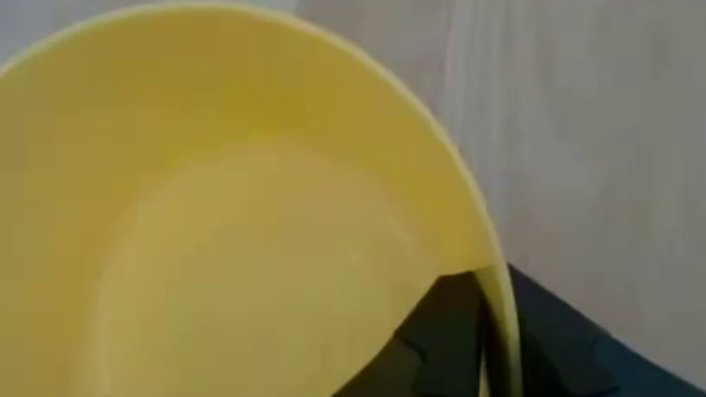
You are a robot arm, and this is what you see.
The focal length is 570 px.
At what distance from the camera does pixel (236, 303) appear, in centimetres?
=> Roughly 13.6 cm.
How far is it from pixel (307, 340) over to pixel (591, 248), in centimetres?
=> Roughly 7.9 cm.
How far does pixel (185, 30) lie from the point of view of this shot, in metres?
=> Roughly 0.111 m.
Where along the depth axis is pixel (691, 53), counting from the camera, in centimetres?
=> Roughly 15.6 cm.
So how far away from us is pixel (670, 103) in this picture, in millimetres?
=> Roughly 154 mm.
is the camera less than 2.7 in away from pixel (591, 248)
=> No.
